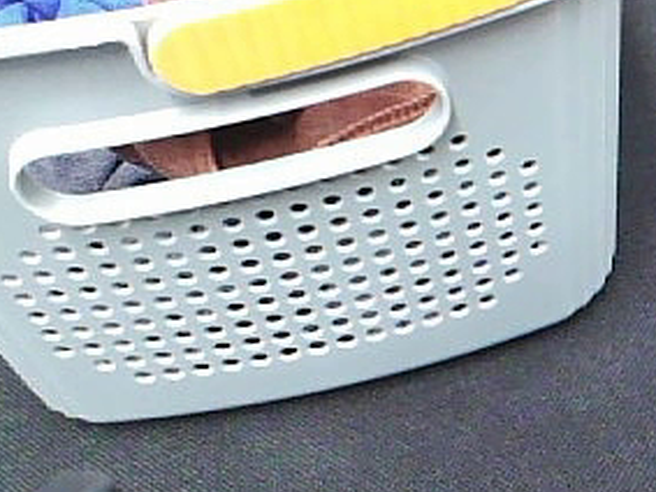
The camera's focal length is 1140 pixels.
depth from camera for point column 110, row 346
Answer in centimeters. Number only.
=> 39.8
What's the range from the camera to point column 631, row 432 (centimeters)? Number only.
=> 39.2
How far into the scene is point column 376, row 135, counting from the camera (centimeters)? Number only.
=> 32.8
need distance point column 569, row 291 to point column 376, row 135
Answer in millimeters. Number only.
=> 120
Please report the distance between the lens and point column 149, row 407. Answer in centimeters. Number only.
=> 42.7
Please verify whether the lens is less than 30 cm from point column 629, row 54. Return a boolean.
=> False
